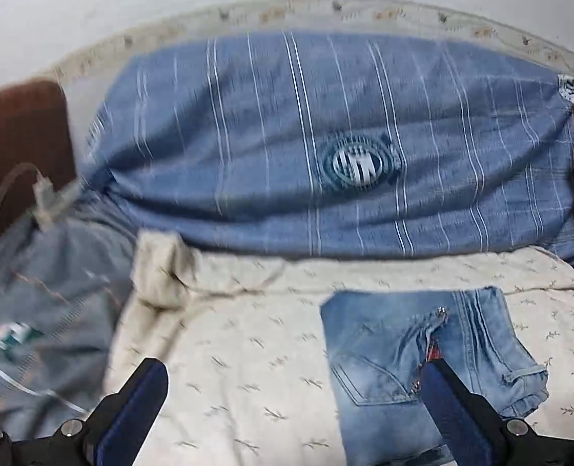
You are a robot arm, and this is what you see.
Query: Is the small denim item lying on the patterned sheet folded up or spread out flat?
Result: It is folded up.
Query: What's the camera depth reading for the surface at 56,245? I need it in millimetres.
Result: 438
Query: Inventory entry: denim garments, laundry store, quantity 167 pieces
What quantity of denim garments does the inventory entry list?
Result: The entry lists 167 pieces.
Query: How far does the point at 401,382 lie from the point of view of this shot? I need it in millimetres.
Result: 253
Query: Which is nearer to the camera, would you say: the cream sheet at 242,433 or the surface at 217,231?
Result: cream sheet at 242,433
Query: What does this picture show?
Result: A folded piece of denim lies on a cream sheet with a small leafy print, with a blue striped fabric behind it, grey fabric to the left and two dark gripper fingers at the bottom.
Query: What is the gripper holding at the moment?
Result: Nothing that can be seen
